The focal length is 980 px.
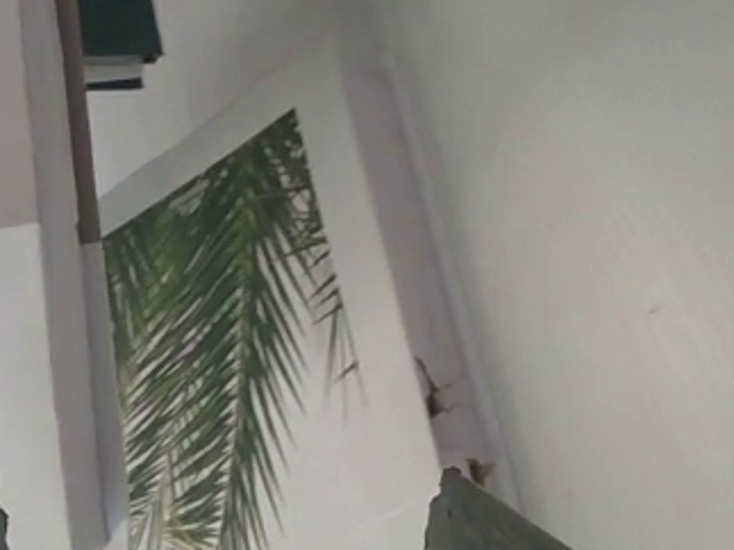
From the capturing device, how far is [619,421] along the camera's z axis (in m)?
0.296

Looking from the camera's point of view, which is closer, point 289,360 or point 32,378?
point 32,378

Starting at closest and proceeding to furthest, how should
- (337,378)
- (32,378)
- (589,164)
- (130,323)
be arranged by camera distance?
(32,378) → (589,164) → (337,378) → (130,323)

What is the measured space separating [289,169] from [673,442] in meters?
0.159

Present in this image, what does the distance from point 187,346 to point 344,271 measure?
0.276 feet

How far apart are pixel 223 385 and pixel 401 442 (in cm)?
8.4

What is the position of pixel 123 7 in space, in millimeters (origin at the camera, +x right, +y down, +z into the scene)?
(-98, -106, 392)

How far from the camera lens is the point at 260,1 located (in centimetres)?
45.0

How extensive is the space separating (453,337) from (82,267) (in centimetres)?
17.1

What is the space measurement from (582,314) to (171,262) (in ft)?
0.559

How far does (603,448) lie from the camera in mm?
301

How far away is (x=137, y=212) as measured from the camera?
410 millimetres

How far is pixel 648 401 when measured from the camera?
0.287 meters

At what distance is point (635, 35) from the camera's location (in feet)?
0.937

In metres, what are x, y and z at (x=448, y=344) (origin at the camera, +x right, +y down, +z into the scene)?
(0.027, 0.024, 0.342)

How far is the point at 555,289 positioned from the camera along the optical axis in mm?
314

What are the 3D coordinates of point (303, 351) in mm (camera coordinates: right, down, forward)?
(-23, 27, 349)

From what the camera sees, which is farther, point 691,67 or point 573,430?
point 573,430

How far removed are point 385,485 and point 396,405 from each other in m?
0.027

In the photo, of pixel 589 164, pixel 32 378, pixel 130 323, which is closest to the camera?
pixel 32 378

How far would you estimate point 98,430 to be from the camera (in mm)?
213

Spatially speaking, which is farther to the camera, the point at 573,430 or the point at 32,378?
the point at 573,430

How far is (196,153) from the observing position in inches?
15.33
